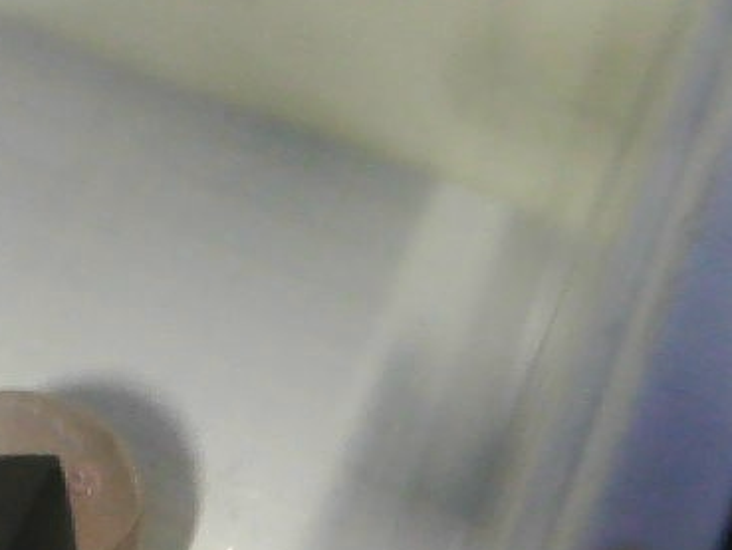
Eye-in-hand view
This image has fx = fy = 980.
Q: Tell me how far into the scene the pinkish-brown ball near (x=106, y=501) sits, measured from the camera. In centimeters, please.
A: 27.0 centimeters
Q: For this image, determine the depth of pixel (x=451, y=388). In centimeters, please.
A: 31.1 centimeters
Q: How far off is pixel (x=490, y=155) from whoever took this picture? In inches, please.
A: 11.9 inches
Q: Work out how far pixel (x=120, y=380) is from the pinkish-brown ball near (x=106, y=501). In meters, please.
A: 0.080 meters
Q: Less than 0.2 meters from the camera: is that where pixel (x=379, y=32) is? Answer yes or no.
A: no
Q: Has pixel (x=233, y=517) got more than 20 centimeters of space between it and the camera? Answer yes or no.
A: yes
